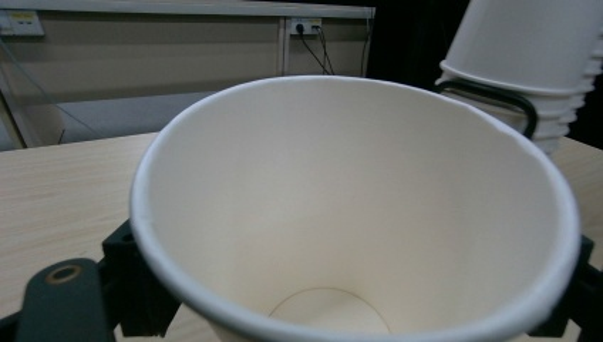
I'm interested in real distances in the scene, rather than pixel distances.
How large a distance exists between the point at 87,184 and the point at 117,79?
1312 millimetres

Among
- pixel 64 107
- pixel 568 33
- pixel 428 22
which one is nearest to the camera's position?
pixel 568 33

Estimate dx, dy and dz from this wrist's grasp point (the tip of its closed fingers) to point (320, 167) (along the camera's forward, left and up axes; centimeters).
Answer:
(3.2, 0.1, 0.9)

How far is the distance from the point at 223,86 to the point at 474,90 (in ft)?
5.052

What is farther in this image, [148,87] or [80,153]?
[148,87]

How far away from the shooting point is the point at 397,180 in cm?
13.4

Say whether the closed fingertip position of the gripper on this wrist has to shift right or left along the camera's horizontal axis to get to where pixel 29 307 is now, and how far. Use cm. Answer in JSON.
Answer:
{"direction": "left", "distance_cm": 5.6}

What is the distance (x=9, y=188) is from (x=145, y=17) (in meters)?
1.289

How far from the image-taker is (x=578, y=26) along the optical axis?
0.178 metres

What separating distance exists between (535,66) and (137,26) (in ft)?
4.974

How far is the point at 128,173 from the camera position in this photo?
0.323 meters

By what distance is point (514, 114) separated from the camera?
196 mm

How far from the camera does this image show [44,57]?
121.5 cm

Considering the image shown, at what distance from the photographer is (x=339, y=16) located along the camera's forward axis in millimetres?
1680

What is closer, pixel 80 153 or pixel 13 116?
pixel 80 153

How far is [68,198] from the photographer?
0.280 m

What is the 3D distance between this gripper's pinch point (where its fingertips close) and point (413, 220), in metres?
0.043

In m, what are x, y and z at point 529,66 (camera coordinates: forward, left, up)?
(0.187, -0.140, 0.064)

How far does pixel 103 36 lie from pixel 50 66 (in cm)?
23.5

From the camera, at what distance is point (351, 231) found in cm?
16.1

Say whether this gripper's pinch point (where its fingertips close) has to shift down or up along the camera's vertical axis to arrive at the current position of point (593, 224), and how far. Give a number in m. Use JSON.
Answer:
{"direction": "down", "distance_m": 0.044}

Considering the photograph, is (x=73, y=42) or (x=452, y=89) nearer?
(x=452, y=89)

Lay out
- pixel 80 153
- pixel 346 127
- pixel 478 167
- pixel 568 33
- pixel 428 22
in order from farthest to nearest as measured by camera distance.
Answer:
pixel 428 22, pixel 80 153, pixel 568 33, pixel 346 127, pixel 478 167

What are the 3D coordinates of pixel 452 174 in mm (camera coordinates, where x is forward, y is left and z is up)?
(105, -52, -1)

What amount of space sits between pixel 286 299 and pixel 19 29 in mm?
1539

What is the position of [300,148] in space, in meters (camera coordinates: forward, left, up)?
(0.137, 0.000, 0.010)

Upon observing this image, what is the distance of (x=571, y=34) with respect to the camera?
0.180 metres
